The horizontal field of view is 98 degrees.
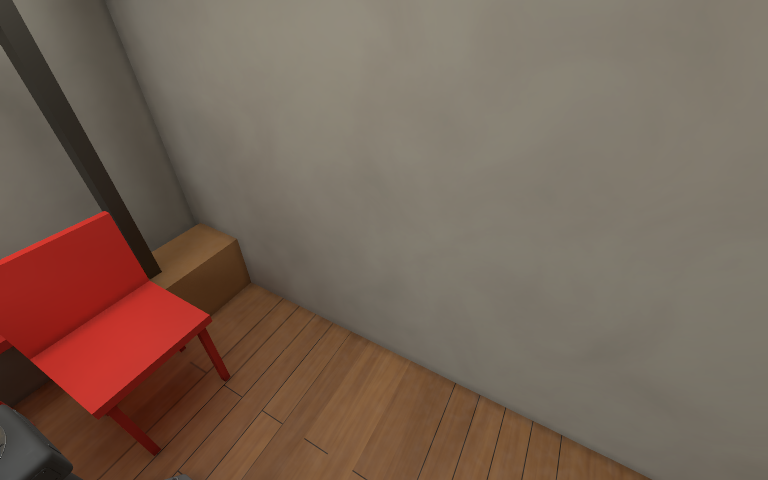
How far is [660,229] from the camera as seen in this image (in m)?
0.833

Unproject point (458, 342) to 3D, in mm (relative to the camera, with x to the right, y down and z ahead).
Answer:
(321, 441, 1457)

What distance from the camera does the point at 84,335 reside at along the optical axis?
1266 mm

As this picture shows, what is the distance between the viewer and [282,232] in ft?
5.382

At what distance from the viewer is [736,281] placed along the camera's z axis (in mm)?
815

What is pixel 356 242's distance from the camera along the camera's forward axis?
1.415 metres

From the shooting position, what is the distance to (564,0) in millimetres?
685

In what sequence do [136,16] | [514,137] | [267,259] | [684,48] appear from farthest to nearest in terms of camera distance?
[267,259], [136,16], [514,137], [684,48]

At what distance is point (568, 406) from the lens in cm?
134.6

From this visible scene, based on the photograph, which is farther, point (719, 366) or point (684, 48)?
point (719, 366)

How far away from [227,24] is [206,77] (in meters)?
0.263

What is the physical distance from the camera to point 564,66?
2.444 ft

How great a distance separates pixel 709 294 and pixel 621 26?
693 millimetres

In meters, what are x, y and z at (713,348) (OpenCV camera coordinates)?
(0.909, 0.299, 0.933)

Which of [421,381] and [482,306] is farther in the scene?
[421,381]

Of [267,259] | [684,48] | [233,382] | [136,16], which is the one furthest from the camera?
[267,259]

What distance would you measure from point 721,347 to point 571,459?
0.787 metres

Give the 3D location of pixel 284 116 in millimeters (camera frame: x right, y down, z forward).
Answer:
(-359, -445, 1220)

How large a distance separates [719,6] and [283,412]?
5.967ft

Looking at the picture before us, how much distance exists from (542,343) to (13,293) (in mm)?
1782

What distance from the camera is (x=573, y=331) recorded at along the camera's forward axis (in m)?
1.131

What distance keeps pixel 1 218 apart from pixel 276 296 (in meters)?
1.175

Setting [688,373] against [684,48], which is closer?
[684,48]
